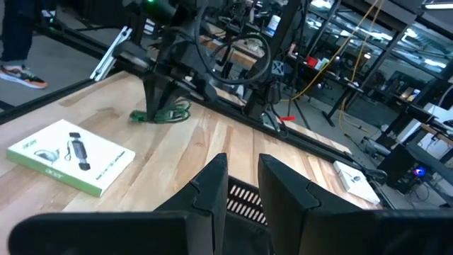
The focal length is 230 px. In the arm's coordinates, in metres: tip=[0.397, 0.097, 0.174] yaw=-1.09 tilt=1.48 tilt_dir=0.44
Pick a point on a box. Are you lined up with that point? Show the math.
Box: at (64, 151)
Going straight down, the gripper lands: below the image
Gap right in the image ~ -0.166 m
Gap up in the image ~ 0.152 m
Image right, in the arm's axes = (cos(yaw), sin(yaw)) = (cos(-1.09), sin(-1.09)) = (0.462, -0.887)
Image up, in the arm's axes = (-sin(yaw), cos(yaw)) = (0.887, 0.462)
Move = gap right * image right + gap up * image up = -0.166 * (0.462, -0.887) + 0.152 * (0.887, 0.462) = (0.058, 0.217) m
New position = tip + move = (0.397, 0.097) + (0.058, 0.217) = (0.455, 0.314) m
Distance to move = sqrt(0.058**2 + 0.217**2) = 0.225 m
Lined up (within 0.02 m)? 0.225 >= 0.02, so no
